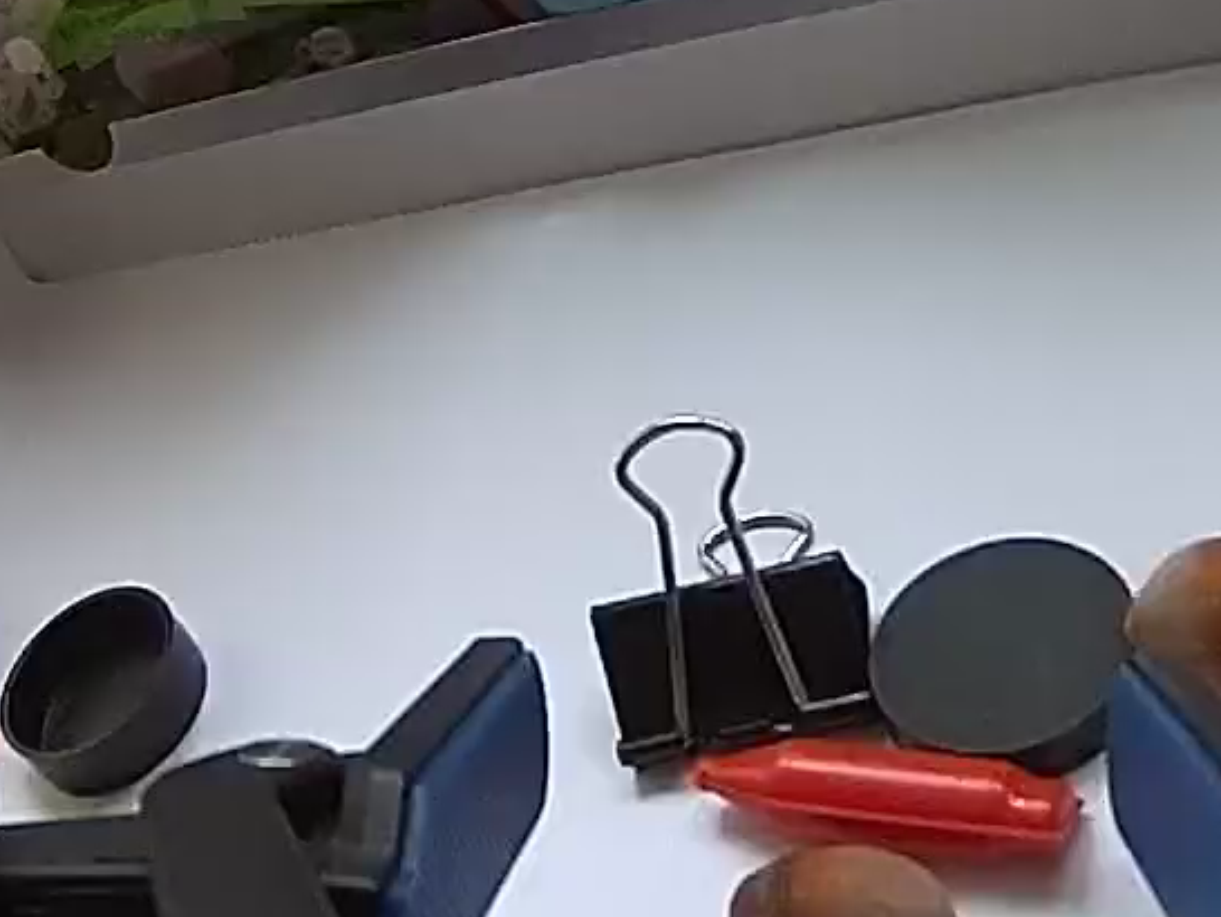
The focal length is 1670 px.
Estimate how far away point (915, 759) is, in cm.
18.3
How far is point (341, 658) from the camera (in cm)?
23.8
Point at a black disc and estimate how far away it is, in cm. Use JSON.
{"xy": [1005, 645], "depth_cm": 19.6}
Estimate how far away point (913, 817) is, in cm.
17.8
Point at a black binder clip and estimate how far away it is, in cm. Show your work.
Location: (756, 654)
Opposite edges: (597, 604), (840, 557)
Size in the image = √((840 - 597)² + (604 - 557)²) = 248 px
Physical size ≈ 3.2 cm
Distance from the camera = focal length · physical size / size in the image = 1670 · 3.2 / 248 = 21.5 cm
